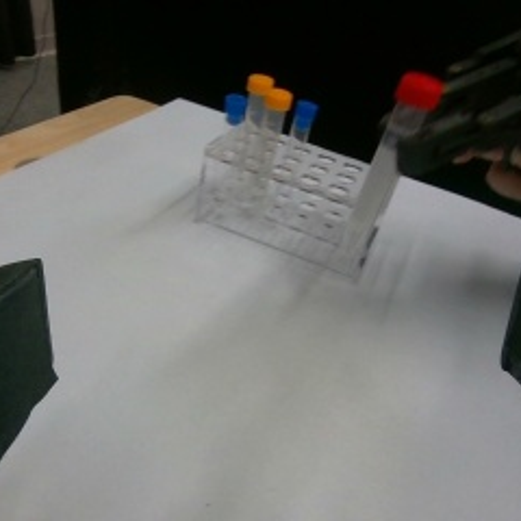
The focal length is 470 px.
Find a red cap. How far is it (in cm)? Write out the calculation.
Pixel: (420, 92)
Endpoints: (400, 83), (439, 96)
Size in pixels = sqrt((439 - 400)^2 + (96 - 83)^2) = 41 px
Actual size ≈ 2.1 cm
Depth = focal length * actual size / size in pixels = 470 * 2.1 / 41 = 24.1 cm
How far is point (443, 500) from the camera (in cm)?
25.6
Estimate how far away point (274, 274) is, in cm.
39.0
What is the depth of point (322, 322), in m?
0.353
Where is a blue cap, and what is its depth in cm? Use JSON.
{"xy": [237, 103], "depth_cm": 36.6}
